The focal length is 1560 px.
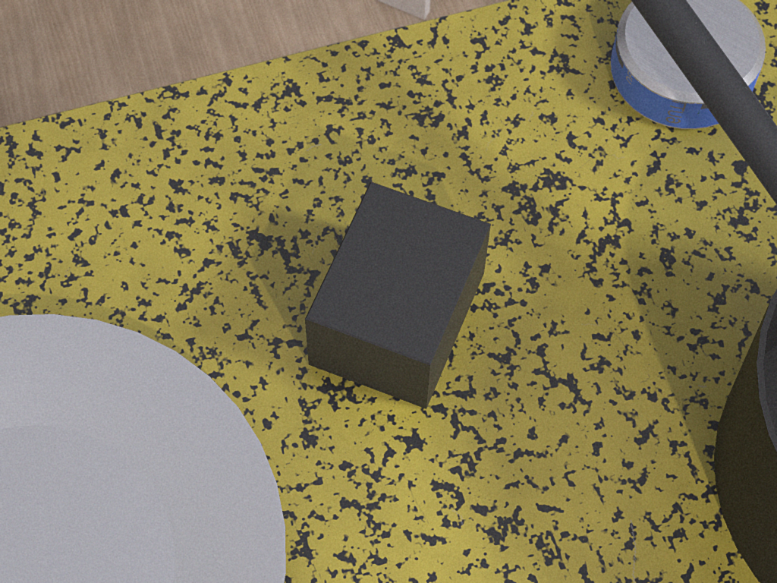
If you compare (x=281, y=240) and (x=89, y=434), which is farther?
(x=281, y=240)

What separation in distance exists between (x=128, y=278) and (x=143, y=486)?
12.3 cm

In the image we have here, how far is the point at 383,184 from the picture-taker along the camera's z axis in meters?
0.887

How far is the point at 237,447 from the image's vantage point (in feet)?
2.606

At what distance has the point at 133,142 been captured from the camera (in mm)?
898

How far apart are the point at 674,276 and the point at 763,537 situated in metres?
0.170

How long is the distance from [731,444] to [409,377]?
164 millimetres

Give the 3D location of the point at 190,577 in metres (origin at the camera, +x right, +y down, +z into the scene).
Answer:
(-0.098, 0.142, 0.775)

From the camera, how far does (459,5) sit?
1910 millimetres

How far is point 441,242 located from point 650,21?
0.153 metres

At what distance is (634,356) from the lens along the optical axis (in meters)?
0.840

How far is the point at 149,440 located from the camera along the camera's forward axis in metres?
0.806

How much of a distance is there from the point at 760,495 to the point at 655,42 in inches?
11.31

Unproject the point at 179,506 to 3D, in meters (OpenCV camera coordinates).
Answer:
(-0.106, 0.109, 0.792)

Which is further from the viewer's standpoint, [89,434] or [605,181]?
[605,181]

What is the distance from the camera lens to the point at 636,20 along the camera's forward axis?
0.898 meters

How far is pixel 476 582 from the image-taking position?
2.566ft

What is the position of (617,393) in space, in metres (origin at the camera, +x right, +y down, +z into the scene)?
(0.121, 0.054, 0.830)

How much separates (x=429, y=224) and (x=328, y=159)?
10.9 cm

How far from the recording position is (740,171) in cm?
89.4

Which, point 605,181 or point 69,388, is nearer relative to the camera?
point 69,388
